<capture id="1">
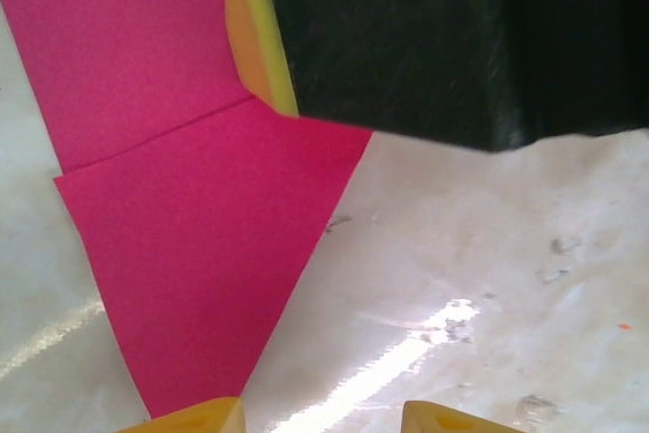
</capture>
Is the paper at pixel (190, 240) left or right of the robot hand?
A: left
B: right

A

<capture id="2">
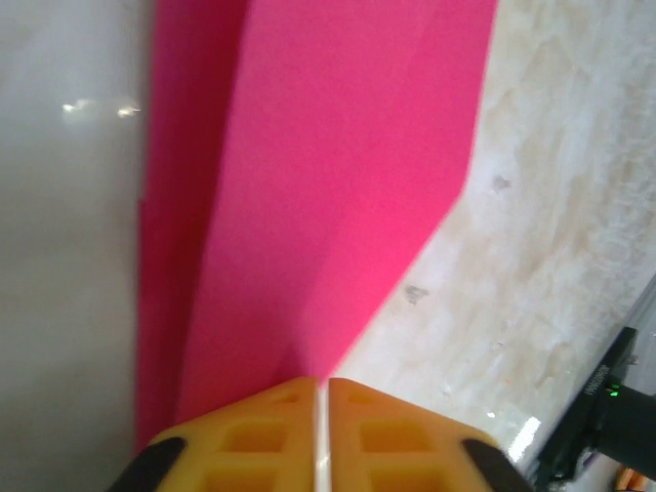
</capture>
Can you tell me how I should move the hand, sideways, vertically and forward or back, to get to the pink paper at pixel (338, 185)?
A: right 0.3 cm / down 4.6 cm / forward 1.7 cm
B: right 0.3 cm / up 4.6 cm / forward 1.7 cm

B

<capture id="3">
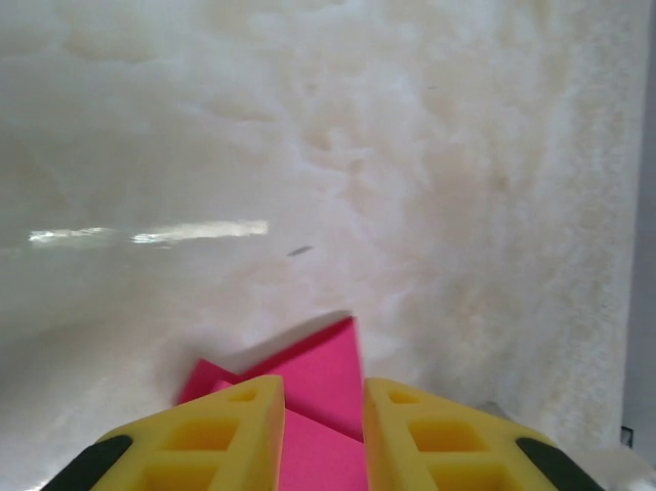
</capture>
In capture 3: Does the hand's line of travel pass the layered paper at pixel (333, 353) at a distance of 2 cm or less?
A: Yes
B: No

B

